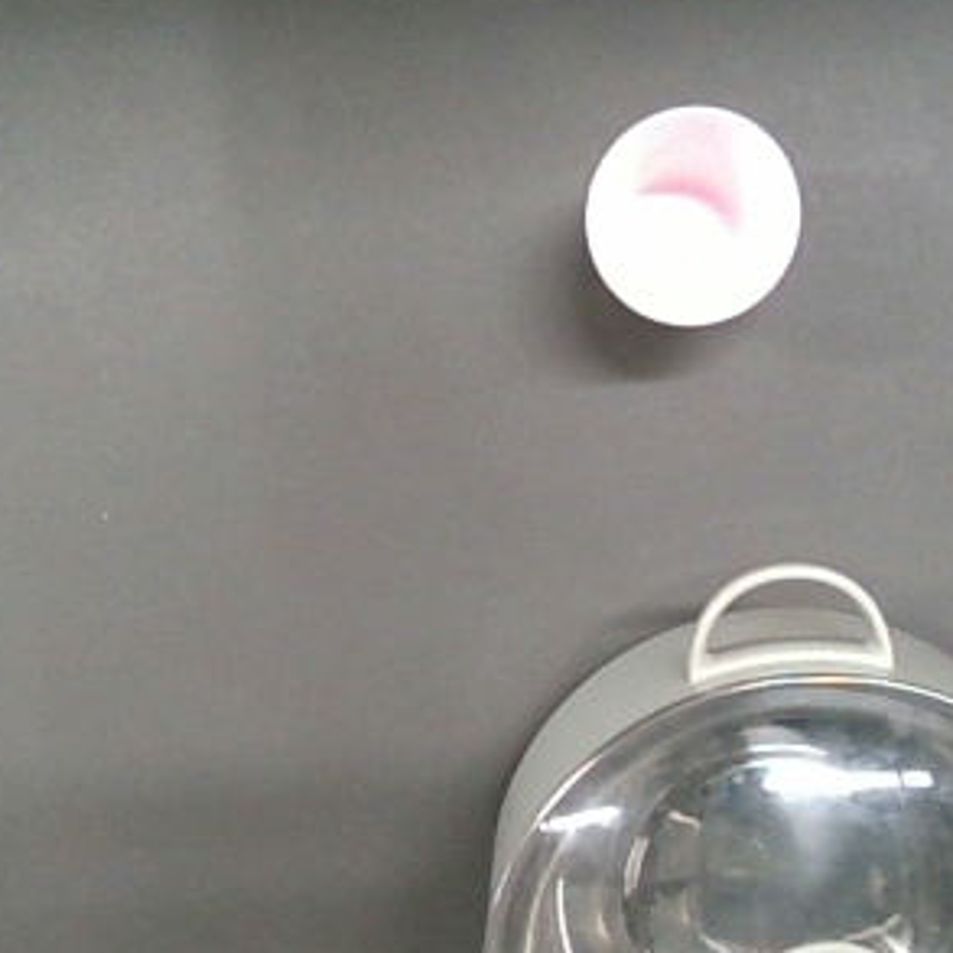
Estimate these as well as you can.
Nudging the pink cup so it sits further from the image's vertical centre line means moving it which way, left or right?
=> right
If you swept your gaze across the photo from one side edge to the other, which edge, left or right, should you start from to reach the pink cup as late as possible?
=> left
